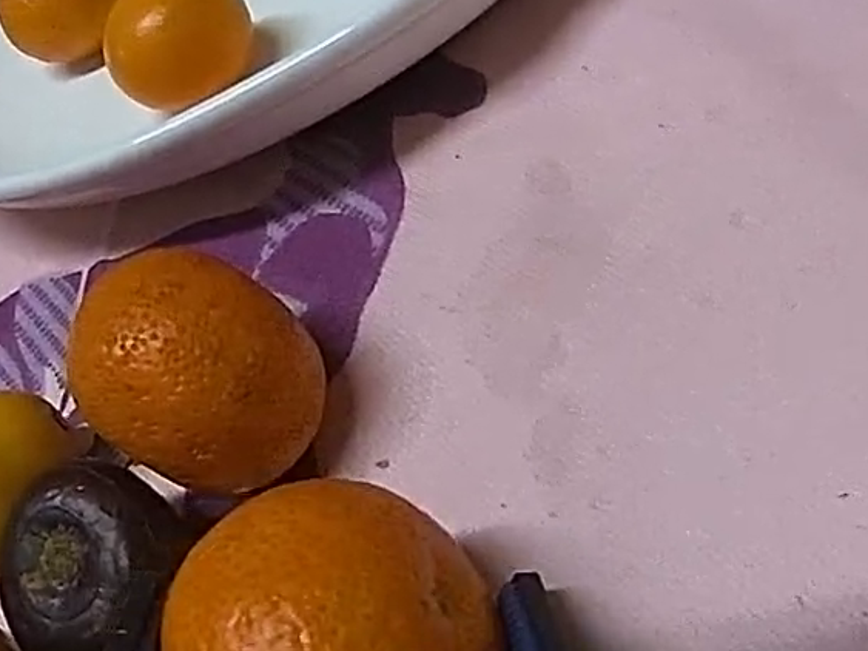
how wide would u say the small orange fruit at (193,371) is 44 mm
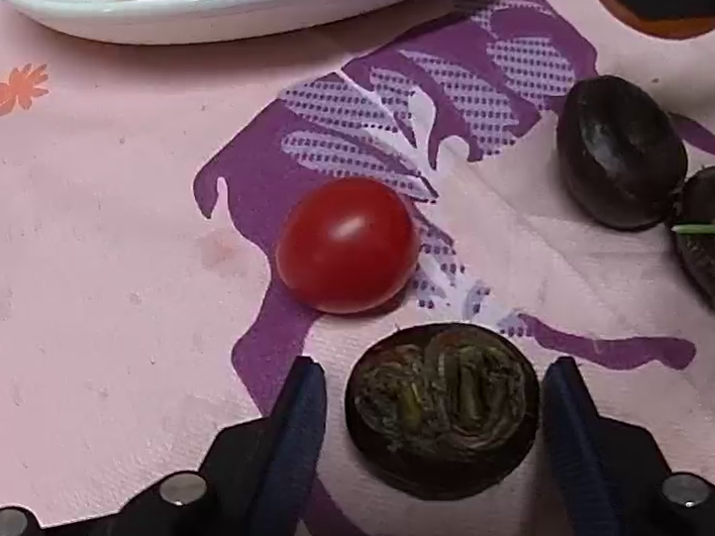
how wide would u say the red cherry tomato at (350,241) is 29 mm
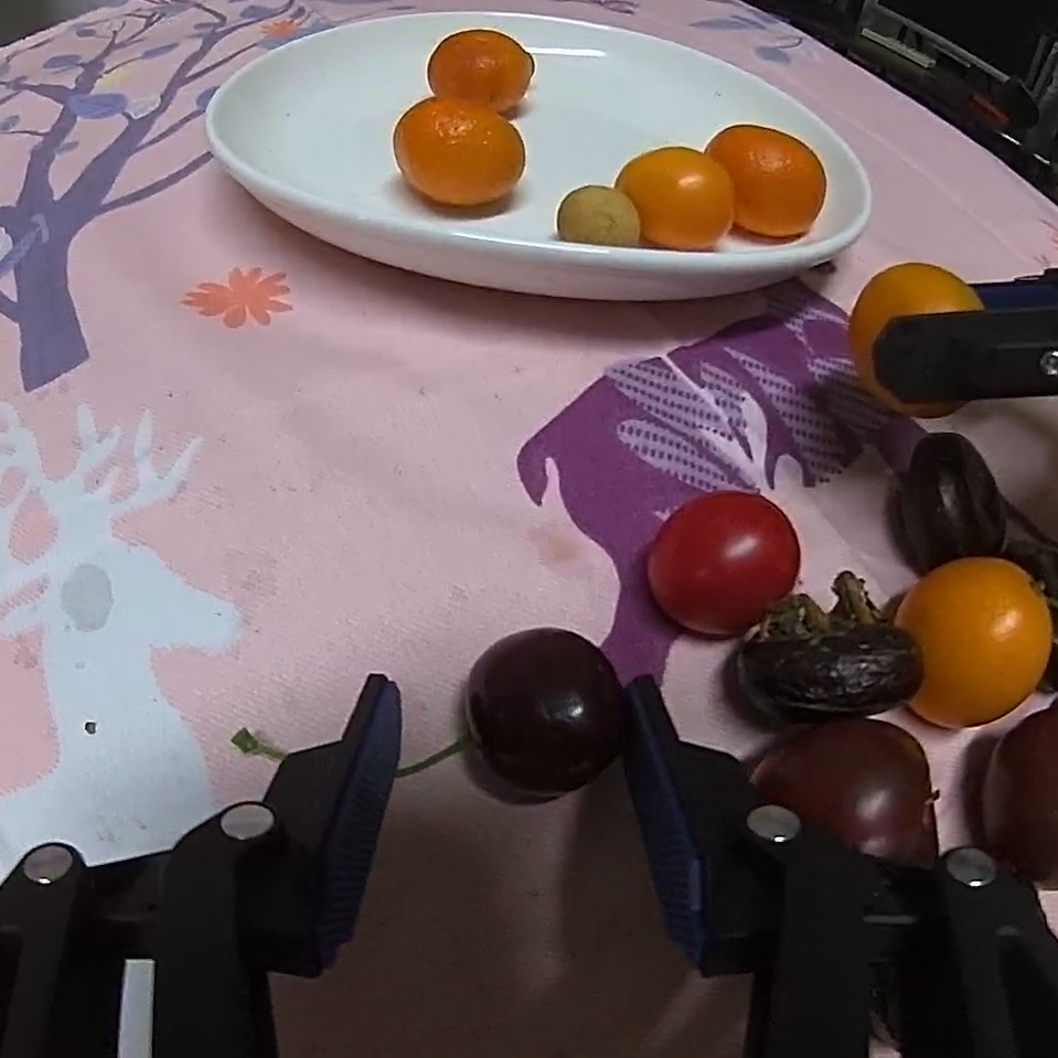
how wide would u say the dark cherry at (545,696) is 27 mm
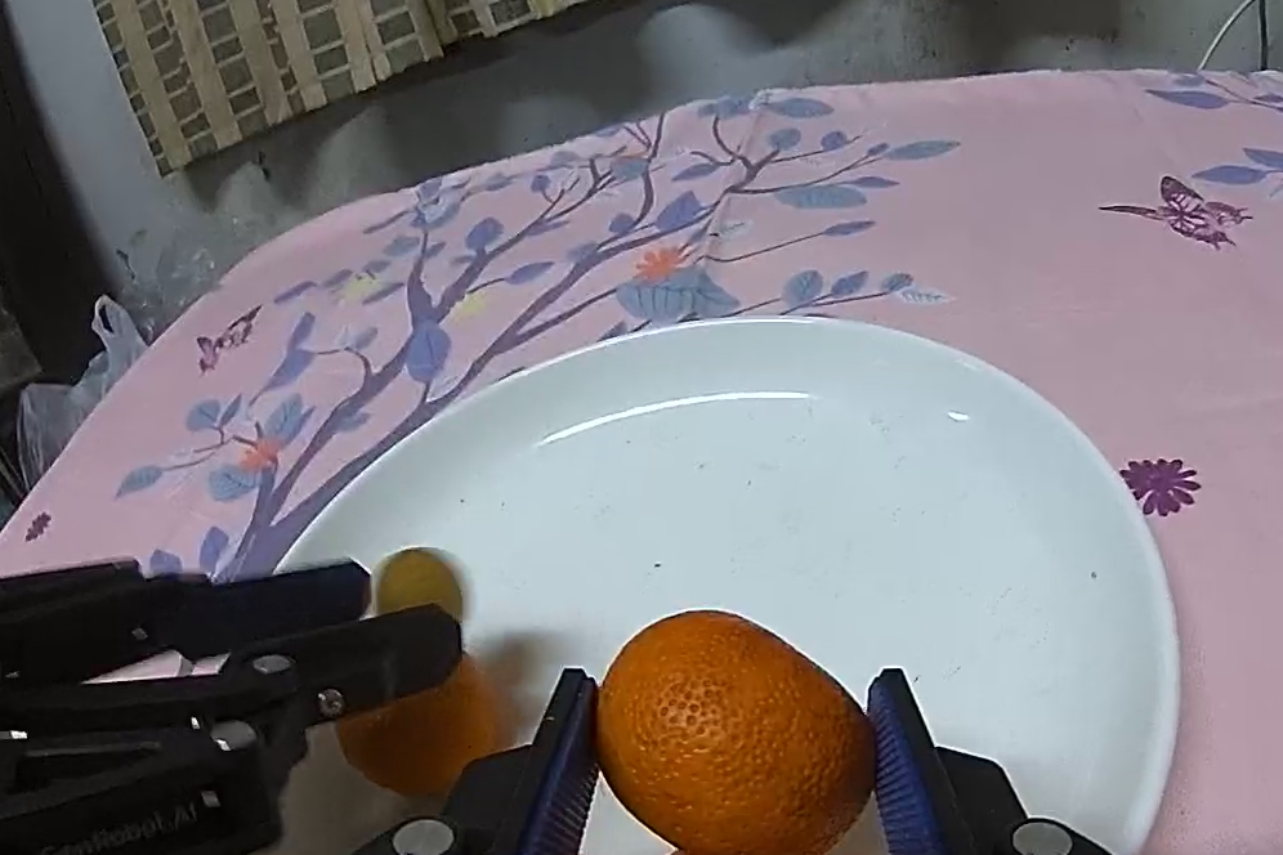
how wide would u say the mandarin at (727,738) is 41 mm
